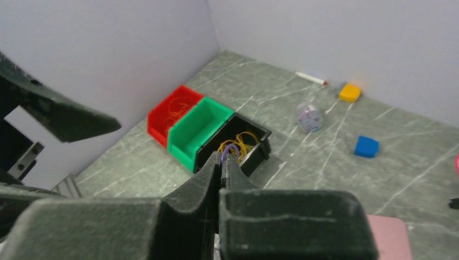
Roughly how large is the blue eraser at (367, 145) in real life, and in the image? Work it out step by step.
Physical size ≈ 4.5 cm
Endpoints: (364, 157), (370, 137)
Size in pixels = √((370 − 364)² + (157 − 137)²) = 21 px
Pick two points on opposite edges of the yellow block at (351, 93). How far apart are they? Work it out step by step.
Physical size ≈ 4.5 cm
Endpoints: (342, 89), (358, 97)
Size in pixels = √((358 − 342)² + (97 − 89)²) = 18 px
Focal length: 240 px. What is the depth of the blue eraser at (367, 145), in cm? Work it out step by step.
Depth = focal length × physical size / size in pixels = 240 × 4.5 / 21 = 51.4 cm
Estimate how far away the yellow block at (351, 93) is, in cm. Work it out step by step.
Depth = focal length × physical size / size in pixels = 240 × 4.5 / 18 = 60.0 cm
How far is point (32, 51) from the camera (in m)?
0.557
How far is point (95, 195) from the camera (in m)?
0.669
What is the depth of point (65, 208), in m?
0.032
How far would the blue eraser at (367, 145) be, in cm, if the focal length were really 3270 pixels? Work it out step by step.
Depth = focal length × physical size / size in pixels = 3270 × 4.5 / 21 = 700.7 cm
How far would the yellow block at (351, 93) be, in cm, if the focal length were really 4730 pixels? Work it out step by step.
Depth = focal length × physical size / size in pixels = 4730 × 4.5 / 18 = 1182.5 cm
